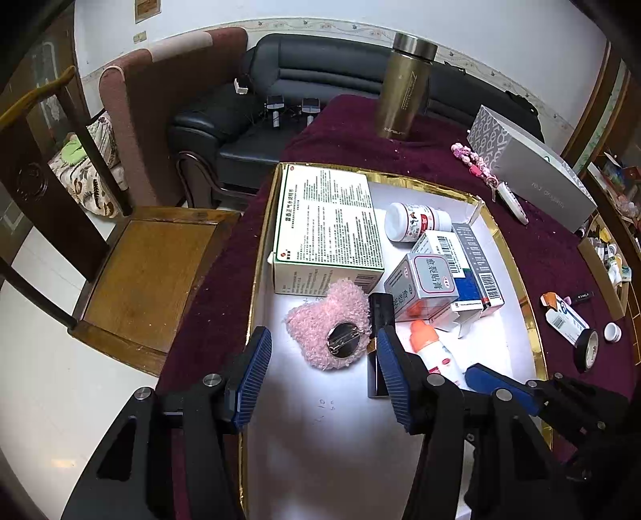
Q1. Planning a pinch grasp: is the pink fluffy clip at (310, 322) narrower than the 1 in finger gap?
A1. no

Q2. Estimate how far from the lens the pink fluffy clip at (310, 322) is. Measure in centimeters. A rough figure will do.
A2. around 14 cm

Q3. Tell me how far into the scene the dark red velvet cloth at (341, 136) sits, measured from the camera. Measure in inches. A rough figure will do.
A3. around 12 in

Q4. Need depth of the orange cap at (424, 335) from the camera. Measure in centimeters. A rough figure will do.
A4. around 16 cm

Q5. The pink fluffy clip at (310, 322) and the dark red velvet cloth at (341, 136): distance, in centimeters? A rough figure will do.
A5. around 29 cm

